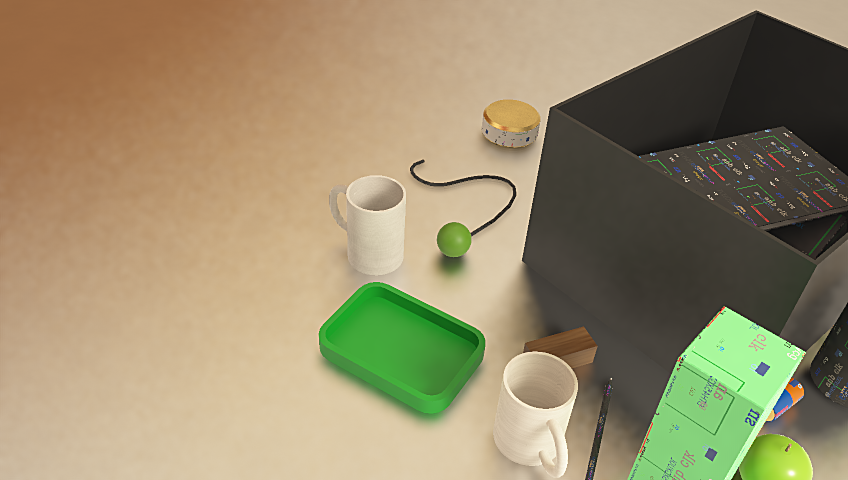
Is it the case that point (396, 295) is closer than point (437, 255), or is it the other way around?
point (396, 295)

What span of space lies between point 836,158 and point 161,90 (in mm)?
976

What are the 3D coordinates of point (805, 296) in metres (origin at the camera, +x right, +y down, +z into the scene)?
(0.336, 0.050, 0.676)

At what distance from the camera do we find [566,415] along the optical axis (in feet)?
2.275

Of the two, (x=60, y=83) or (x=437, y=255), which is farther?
(x=60, y=83)

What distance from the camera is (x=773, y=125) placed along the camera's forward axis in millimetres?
1046

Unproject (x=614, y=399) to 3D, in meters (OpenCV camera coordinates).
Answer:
(0.198, 0.165, 0.795)

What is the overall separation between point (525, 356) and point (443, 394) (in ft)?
0.321

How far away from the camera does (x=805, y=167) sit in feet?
2.925

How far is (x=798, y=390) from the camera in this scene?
30.94 inches

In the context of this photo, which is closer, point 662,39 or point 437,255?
point 437,255

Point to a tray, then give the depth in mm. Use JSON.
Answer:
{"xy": [403, 346], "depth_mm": 830}

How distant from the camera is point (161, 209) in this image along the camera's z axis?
985mm

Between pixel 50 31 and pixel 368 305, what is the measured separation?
0.851 metres

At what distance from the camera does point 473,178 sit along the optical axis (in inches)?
41.74

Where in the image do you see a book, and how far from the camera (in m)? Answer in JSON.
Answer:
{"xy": [760, 177], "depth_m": 0.878}

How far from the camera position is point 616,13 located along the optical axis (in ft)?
4.859

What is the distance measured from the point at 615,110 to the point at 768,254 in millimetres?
284

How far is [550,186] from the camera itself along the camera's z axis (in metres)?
0.848
